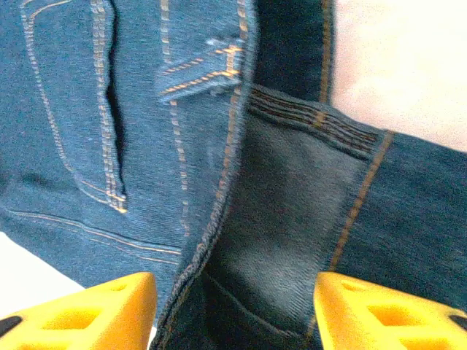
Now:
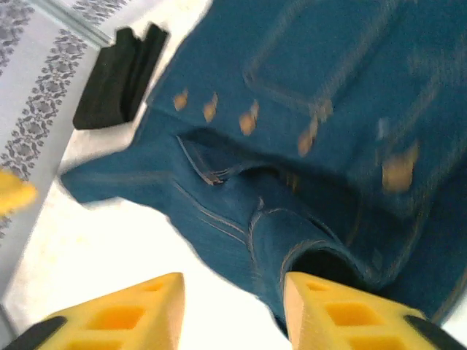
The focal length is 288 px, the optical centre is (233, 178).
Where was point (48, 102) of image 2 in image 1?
out of view
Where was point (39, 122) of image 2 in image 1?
out of view
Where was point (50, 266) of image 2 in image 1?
out of view
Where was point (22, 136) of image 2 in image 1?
out of view
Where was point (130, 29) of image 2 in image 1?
out of view
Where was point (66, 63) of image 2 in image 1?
out of view
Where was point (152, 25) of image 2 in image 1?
out of view
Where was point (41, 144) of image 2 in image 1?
out of view
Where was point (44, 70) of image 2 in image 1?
out of view
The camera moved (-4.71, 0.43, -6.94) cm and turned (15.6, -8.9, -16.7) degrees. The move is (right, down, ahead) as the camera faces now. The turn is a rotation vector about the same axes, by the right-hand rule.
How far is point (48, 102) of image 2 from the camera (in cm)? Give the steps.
Match in image 1: out of view, so can't triangulate
Depth ≈ 73.7 cm
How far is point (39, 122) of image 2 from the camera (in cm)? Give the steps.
Match in image 1: out of view, so can't triangulate
Depth ≈ 72.5 cm
